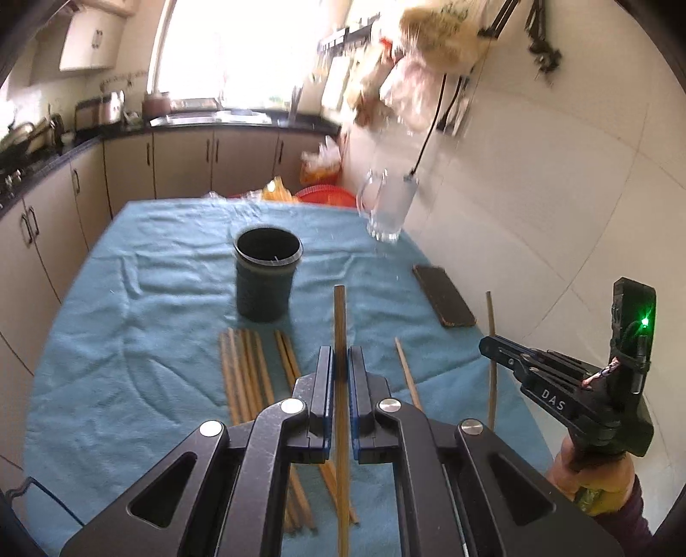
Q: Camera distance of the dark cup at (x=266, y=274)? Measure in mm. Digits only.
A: 284
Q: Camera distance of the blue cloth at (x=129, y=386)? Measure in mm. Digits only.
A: 206
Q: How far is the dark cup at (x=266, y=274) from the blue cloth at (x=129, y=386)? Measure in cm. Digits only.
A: 21.2
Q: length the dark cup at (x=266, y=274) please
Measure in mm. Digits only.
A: 125
